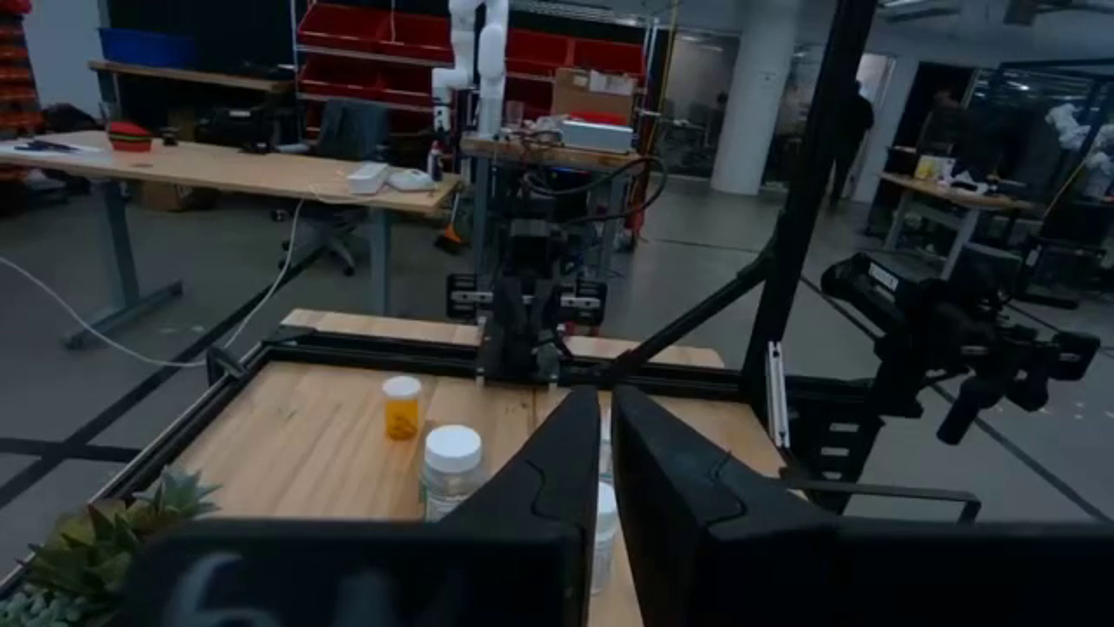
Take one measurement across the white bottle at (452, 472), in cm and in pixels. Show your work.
Actual span: about 5.3 cm
Edges: (422, 475), (483, 469)
Span in pixels = sqrt((483 - 422)^2 + (475 - 469)^2) = 61 px
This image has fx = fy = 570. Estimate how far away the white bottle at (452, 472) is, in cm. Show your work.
Depth = focal length * actual span / span in pixels = 570 * 5.3 / 61 = 49.5 cm
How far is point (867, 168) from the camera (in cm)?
543.5
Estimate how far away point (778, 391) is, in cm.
80.5
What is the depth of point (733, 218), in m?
5.229
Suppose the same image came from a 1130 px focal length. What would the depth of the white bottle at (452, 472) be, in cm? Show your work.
Depth = focal length * actual span / span in pixels = 1130 * 5.3 / 61 = 98.2 cm
